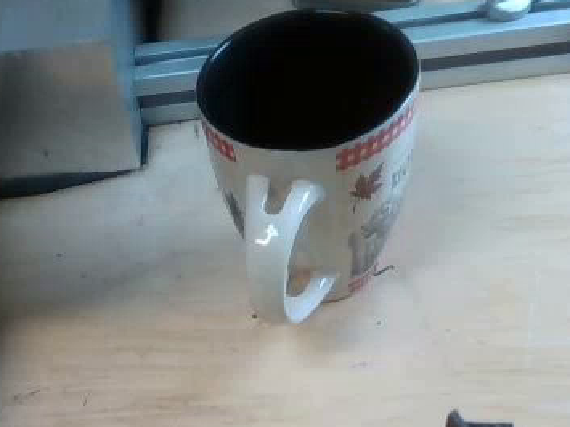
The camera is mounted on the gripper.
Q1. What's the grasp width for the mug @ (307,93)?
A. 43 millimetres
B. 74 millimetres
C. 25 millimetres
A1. B

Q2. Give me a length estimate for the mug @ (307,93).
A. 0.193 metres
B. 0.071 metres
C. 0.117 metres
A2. C

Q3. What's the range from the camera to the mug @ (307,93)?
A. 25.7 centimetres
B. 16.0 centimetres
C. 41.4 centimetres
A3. C

